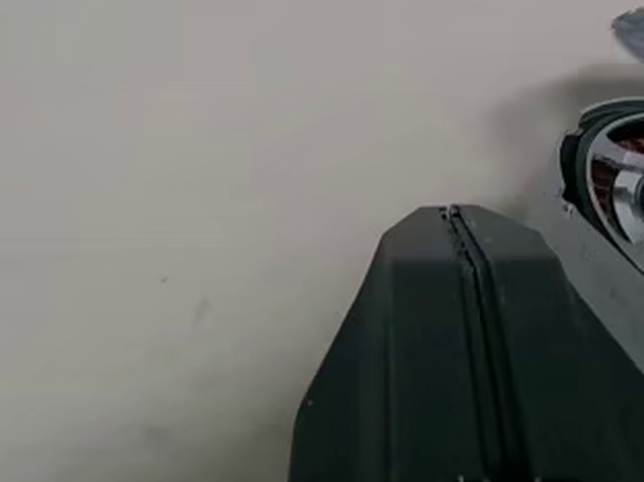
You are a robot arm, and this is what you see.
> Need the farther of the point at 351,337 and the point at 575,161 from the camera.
point at 575,161
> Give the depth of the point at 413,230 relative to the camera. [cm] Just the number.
9
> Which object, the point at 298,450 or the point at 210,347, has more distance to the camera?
point at 210,347
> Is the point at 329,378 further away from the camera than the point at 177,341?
No.
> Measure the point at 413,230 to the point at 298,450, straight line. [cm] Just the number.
3
